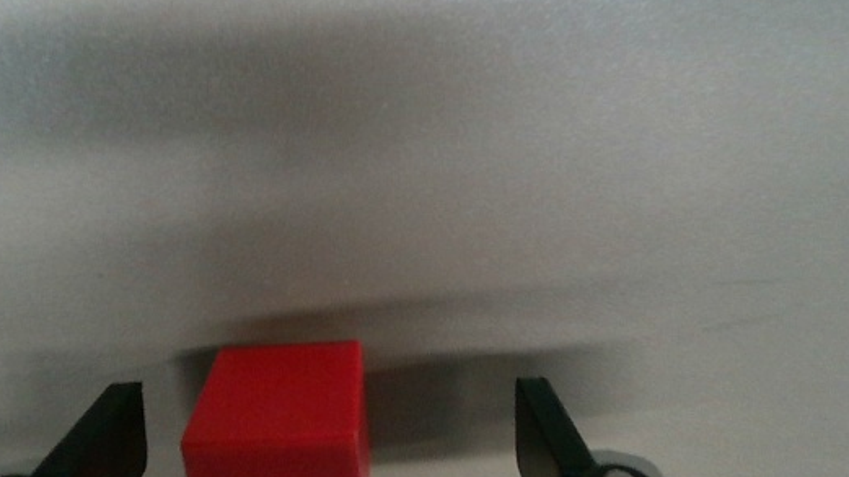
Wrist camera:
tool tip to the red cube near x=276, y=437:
4.0 centimetres
